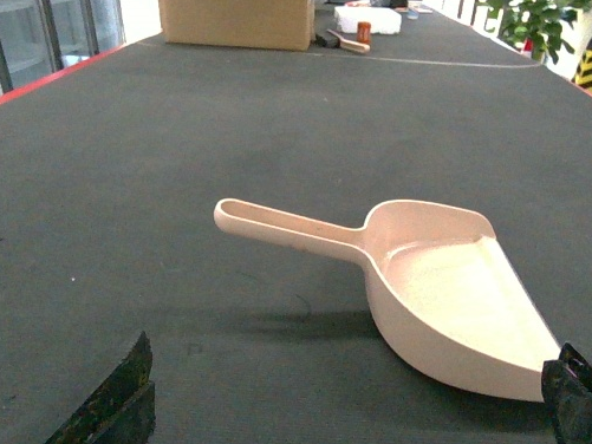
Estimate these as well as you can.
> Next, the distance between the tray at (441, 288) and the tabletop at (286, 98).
72.8 centimeters
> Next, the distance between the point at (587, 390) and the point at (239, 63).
141.4 centimeters
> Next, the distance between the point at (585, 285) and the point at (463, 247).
12.2 centimeters
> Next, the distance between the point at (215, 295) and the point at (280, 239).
9.8 centimeters
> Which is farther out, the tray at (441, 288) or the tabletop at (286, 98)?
The tabletop
